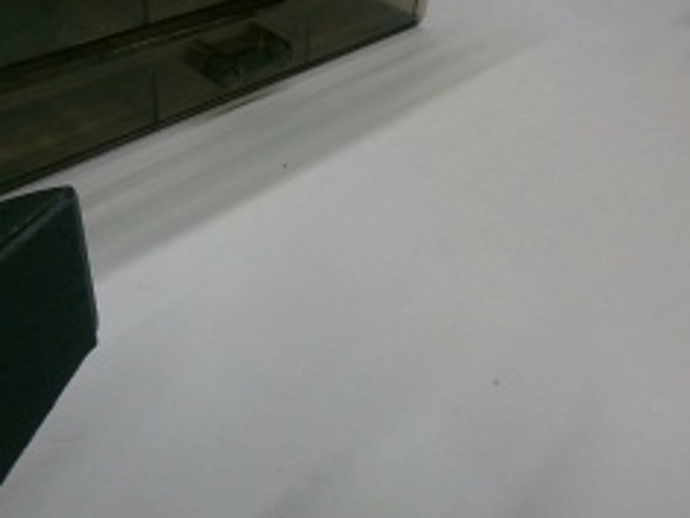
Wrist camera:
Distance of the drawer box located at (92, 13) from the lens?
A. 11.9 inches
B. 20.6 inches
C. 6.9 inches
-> C
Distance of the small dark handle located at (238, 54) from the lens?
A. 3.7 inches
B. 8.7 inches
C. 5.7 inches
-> B
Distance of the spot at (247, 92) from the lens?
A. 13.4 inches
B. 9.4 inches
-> B
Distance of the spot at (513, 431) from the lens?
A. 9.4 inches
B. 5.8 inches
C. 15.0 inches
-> B
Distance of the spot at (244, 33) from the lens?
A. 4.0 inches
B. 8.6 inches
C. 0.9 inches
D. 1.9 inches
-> B
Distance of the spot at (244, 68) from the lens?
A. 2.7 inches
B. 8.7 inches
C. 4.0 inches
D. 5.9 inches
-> B
